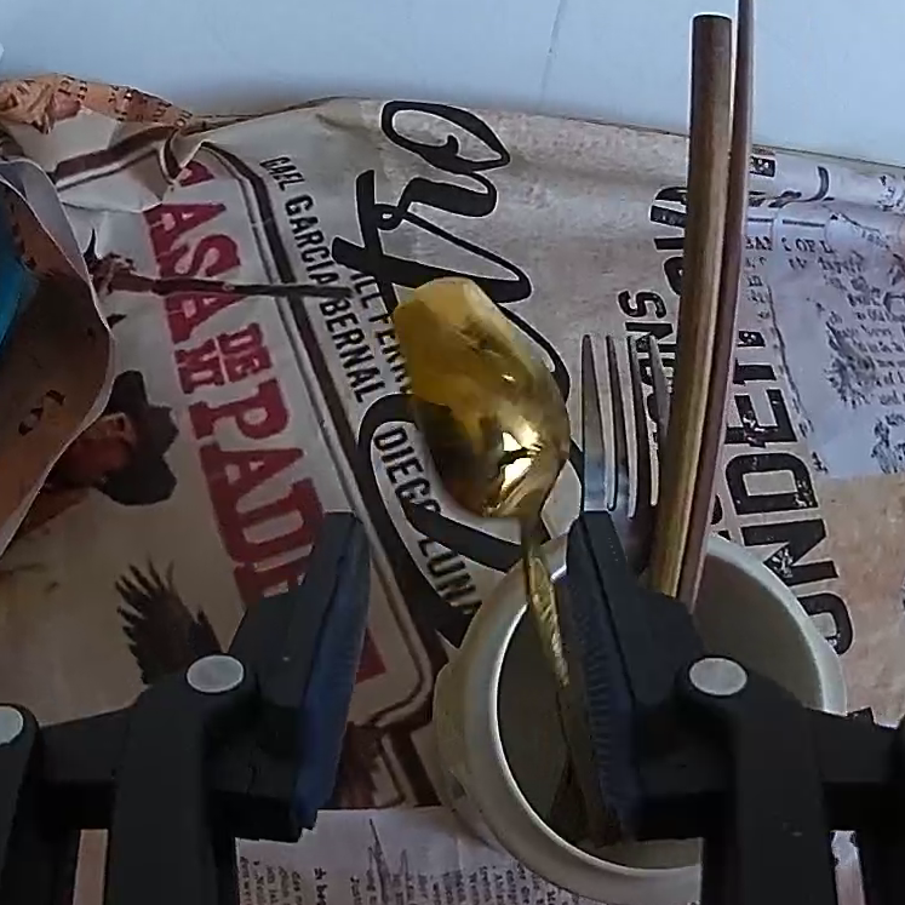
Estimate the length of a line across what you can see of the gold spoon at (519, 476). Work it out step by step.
Real size ≈ 2.2 cm
Endpoints: (458, 502), (567, 456)
Apparent size = √((567 − 458)² + (502 − 456)²) = 118 px
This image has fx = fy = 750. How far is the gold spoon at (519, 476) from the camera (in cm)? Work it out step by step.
Depth = focal length × real size ÷ apparent size = 750 × 2.2 ÷ 118 = 14.0 cm
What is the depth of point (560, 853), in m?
0.124
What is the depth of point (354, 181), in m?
0.330
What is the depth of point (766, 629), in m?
0.163
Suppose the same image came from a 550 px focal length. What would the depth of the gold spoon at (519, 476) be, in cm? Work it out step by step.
Depth = focal length × real size ÷ apparent size = 550 × 2.2 ÷ 118 = 10.3 cm
